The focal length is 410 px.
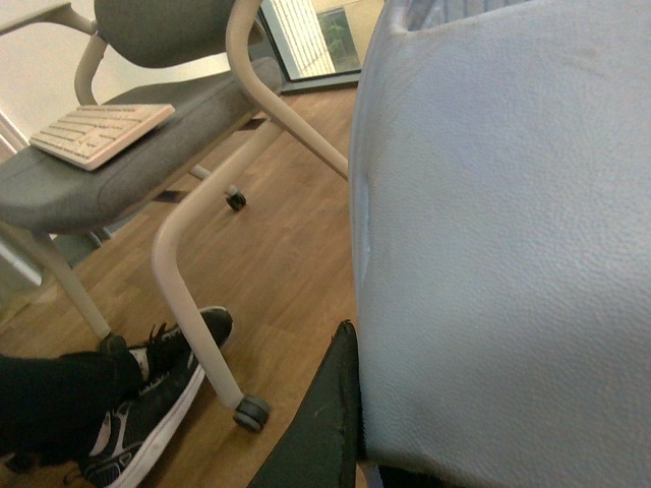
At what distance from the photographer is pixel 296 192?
1215 millimetres

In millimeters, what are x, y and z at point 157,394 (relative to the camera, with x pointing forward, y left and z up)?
(645, 268, -232)

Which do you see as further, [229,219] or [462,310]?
[229,219]

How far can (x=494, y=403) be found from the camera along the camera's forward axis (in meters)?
0.06

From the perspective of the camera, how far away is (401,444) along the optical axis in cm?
6.8

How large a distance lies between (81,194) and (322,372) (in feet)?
1.73

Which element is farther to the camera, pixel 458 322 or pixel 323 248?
pixel 323 248

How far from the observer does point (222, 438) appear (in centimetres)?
67.5

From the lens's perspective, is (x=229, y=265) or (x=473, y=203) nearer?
(x=473, y=203)

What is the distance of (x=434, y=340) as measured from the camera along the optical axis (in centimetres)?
6.4

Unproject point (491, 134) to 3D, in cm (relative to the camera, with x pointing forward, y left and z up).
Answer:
(6.4, -2.6, 1.8)

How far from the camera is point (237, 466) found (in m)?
0.64

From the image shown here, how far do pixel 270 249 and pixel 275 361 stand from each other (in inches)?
14.19

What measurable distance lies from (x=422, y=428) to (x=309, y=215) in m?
1.03

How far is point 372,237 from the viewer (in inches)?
3.11

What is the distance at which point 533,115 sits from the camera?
0.06 m

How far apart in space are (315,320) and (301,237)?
297mm

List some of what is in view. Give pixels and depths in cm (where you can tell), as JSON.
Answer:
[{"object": "black sneaker", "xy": [154, 402], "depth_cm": 63.8}, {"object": "keyboard", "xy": [97, 133]}, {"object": "office chair", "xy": [123, 164], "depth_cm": 51.1}]
